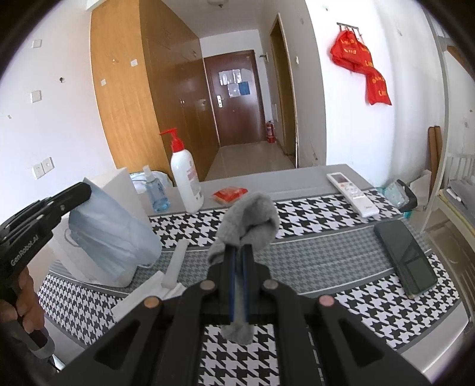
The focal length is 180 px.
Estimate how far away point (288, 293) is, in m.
0.067
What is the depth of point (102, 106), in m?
1.117
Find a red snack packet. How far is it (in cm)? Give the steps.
Location: (226, 196)
Edge pixels: (217, 201), (243, 188)
Apparent span = sqrt((243 - 217)^2 + (201 - 188)^2) = 29 px
Real span: about 7.0 cm
Depth = focal length * real span / apparent span = 180 * 7.0 / 29 = 43.4 cm
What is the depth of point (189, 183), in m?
0.387
